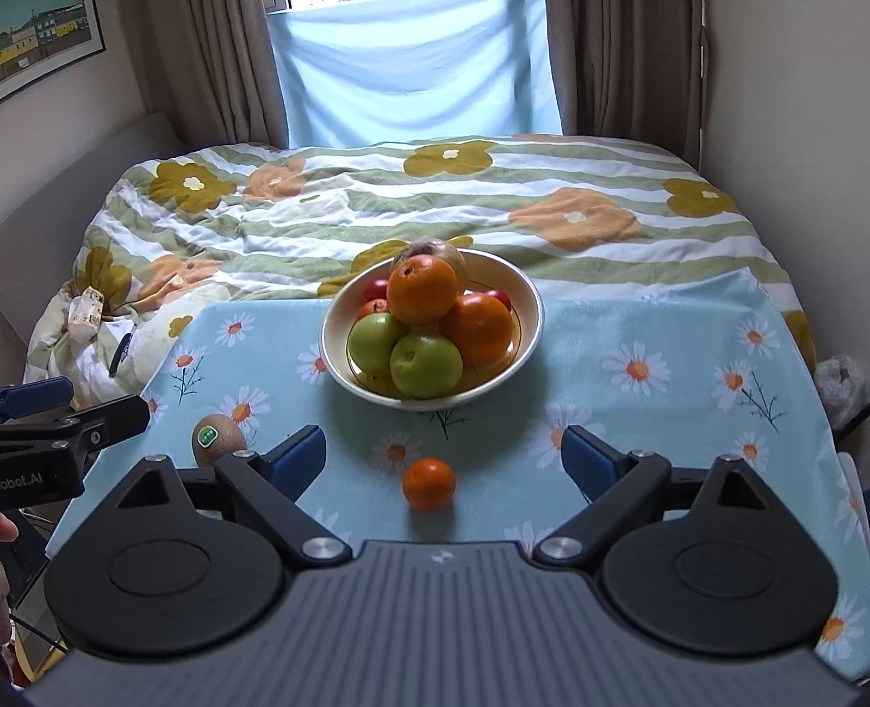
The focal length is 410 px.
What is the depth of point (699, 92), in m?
0.980
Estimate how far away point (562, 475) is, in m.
0.268
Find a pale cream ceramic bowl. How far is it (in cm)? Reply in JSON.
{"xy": [488, 271], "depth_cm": 40.3}
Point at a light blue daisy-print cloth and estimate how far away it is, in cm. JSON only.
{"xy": [693, 374], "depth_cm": 30.7}
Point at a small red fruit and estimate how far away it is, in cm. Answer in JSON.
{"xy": [376, 290], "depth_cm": 39.6}
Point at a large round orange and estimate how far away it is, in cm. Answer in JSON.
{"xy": [421, 288], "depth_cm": 30.0}
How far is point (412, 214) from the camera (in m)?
0.929
